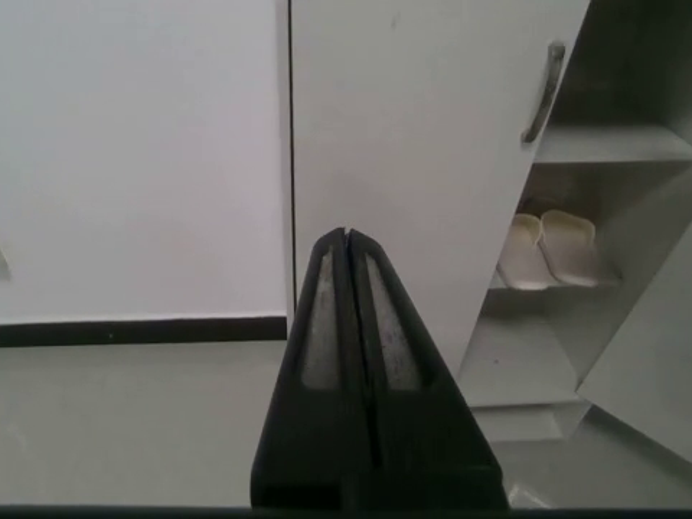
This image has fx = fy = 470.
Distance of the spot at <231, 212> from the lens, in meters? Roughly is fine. 0.76
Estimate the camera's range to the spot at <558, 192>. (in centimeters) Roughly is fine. 79
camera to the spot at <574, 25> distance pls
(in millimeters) 380
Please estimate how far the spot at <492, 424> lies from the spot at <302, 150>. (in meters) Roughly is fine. 0.65
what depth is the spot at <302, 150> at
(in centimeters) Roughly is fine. 41
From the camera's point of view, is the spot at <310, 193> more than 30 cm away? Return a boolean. true
